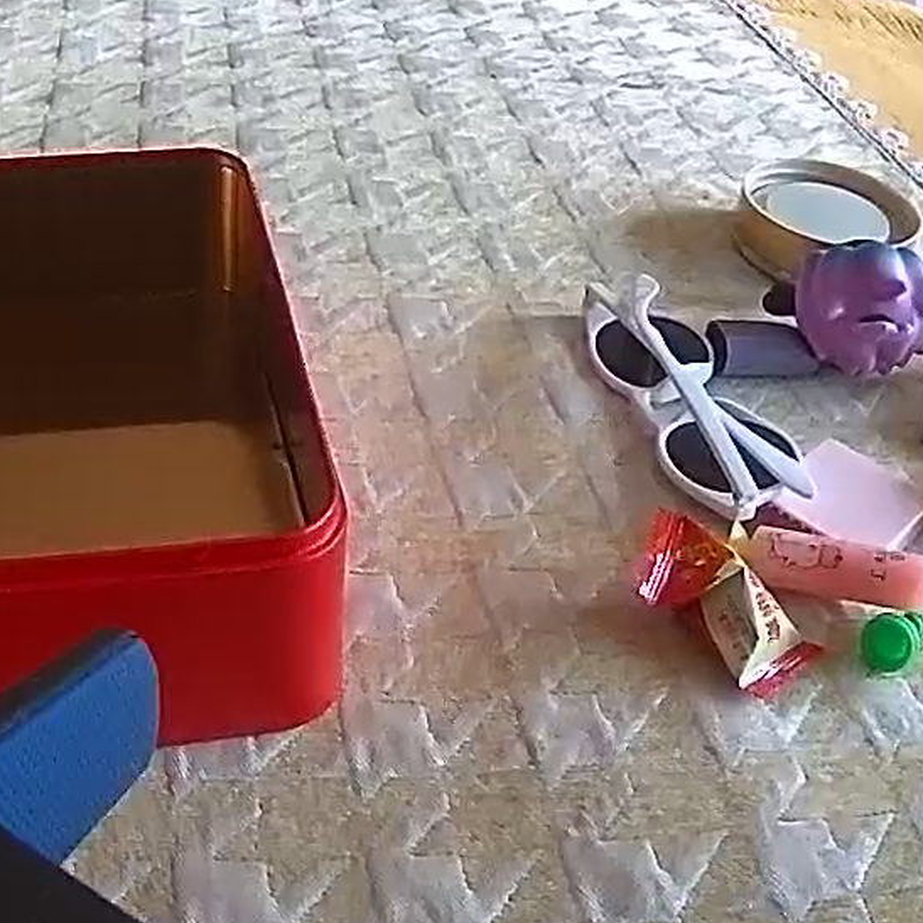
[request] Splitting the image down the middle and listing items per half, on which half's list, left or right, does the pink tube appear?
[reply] right
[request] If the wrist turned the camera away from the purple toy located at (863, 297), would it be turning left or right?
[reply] left
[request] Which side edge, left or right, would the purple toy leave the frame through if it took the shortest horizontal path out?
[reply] right
